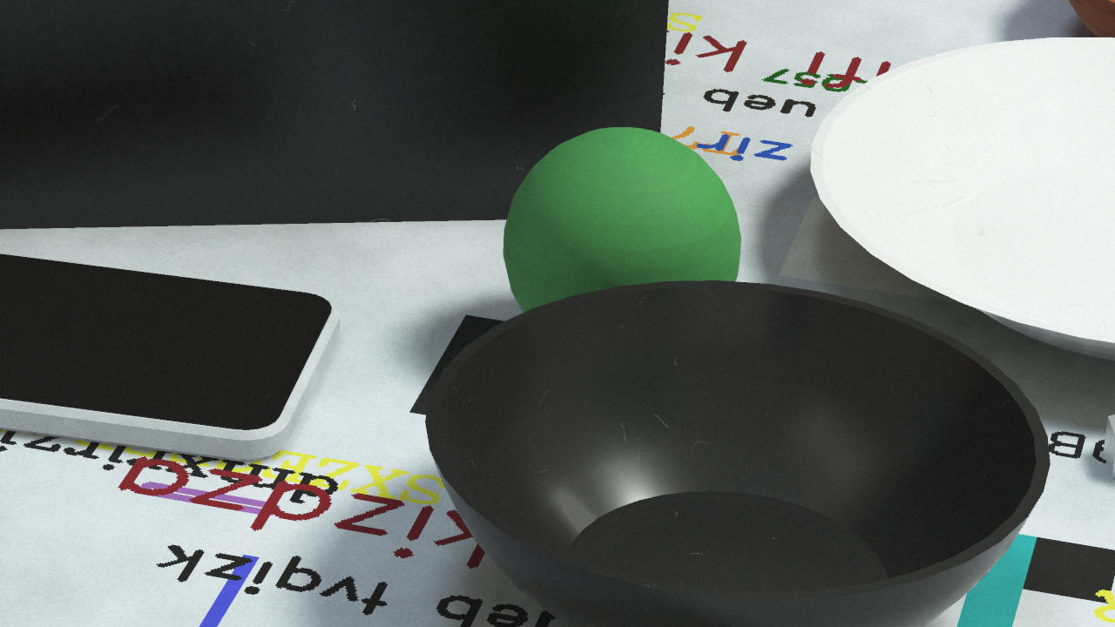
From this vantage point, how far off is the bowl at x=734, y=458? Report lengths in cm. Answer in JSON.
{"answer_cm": 87.7}
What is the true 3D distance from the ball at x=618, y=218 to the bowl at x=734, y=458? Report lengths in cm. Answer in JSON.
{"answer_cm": 6.4}
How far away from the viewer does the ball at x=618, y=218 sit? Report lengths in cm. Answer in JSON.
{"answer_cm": 89.7}
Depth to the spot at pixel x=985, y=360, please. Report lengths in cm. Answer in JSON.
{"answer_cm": 85.6}
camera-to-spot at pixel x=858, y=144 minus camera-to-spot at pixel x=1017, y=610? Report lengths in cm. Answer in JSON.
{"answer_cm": 15.4}
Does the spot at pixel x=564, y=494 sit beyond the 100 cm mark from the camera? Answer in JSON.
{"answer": false}
